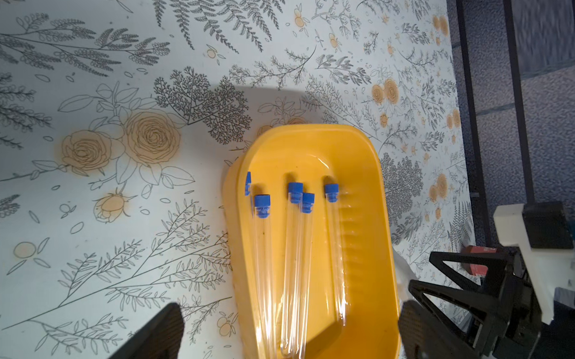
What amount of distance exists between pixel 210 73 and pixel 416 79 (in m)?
0.393

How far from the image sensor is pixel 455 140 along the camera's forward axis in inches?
20.90

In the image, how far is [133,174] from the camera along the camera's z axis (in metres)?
0.180

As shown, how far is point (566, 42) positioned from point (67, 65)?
2.487 feet

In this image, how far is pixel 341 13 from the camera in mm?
329

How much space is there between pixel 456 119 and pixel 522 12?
23.1 centimetres

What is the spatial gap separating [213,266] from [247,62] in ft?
0.611

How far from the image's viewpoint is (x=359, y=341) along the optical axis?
11.05 inches

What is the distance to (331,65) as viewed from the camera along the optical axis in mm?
313

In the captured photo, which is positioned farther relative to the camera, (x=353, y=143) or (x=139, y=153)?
(x=353, y=143)

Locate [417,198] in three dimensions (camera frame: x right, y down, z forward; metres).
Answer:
(0.228, 0.031, 0.419)

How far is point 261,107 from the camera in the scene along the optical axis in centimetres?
24.8

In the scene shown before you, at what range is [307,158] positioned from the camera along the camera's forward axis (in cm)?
27.5

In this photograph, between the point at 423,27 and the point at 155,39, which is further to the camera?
the point at 423,27

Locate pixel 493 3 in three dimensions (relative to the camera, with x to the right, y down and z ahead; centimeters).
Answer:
(46.0, -37.1, 52.6)

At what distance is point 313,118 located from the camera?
289 mm

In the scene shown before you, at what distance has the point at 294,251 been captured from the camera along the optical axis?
258 millimetres

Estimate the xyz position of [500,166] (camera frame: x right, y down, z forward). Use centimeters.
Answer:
(49.4, -2.9, 55.0)

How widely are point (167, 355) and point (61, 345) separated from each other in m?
0.124

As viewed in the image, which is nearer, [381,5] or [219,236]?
[219,236]

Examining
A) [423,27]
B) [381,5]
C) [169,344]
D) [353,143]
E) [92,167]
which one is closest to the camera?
[169,344]

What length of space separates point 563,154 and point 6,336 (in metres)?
0.795

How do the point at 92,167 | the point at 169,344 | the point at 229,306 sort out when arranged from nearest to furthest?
the point at 169,344 → the point at 92,167 → the point at 229,306
